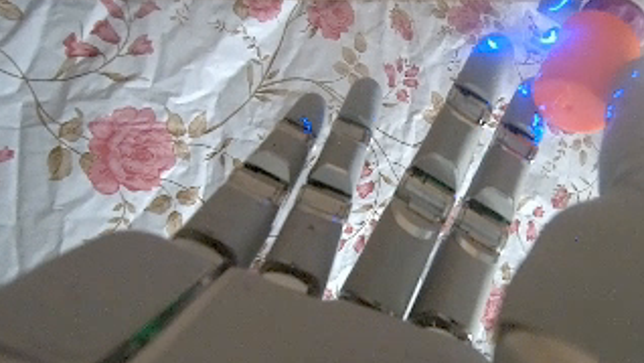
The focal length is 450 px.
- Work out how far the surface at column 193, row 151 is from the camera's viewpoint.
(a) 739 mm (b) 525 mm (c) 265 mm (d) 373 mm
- (b)
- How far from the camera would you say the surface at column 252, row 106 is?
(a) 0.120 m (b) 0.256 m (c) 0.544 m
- (c)
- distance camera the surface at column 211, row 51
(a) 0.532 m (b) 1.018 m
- (a)
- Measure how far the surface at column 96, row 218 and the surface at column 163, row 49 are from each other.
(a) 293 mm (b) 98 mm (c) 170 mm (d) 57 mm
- (c)
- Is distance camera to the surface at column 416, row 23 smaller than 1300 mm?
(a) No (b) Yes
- (b)
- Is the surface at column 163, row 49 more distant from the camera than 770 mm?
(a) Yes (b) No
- (b)
